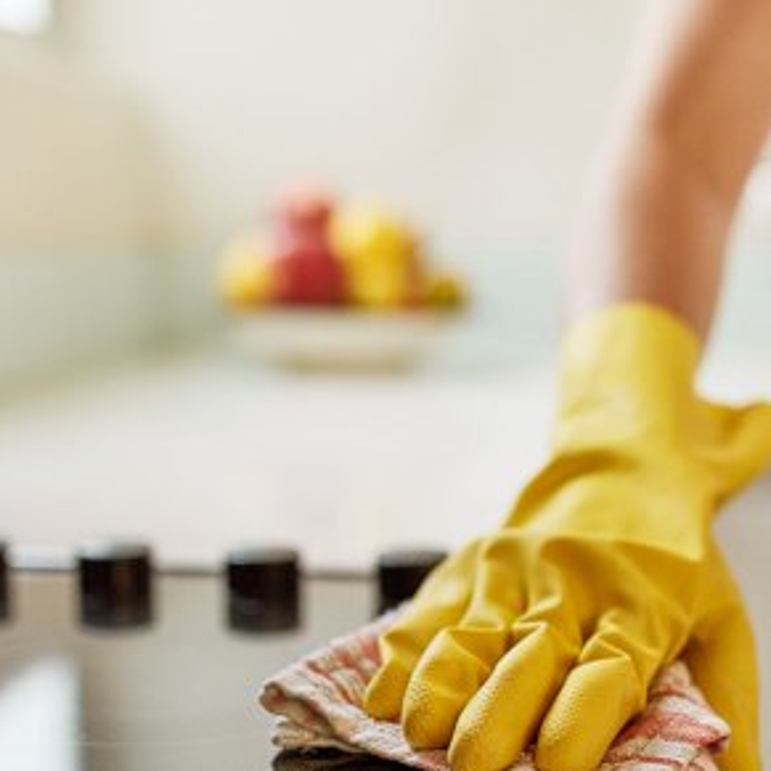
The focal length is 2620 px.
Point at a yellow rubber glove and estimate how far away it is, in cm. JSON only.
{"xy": [594, 570], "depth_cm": 113.8}
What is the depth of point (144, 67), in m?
2.798
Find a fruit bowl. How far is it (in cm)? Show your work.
Location: (340, 337)
Edges: (234, 337), (451, 327)
Size in the image = sqrt((451 - 234)^2 + (337 - 327)^2) = 217 px
Actual size ≈ 20.5 cm
Depth = focal length * actual size / size in the image = 2620 * 20.5 / 217 = 247.5 cm
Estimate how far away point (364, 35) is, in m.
2.731
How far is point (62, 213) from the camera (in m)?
2.538
